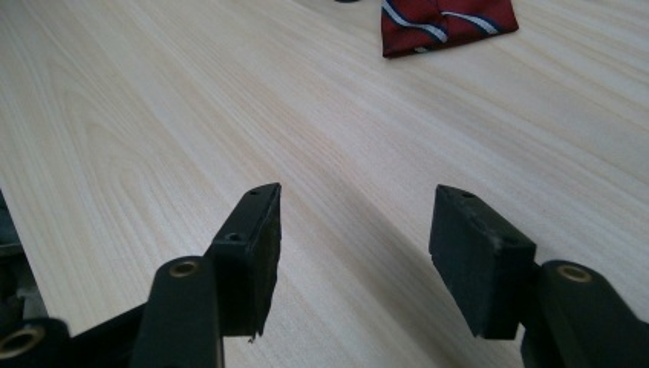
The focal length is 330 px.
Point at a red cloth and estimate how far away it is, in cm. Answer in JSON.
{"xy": [424, 25], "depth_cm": 16.4}
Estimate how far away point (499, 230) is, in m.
0.072
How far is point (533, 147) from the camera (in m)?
0.137
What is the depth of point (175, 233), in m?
0.167
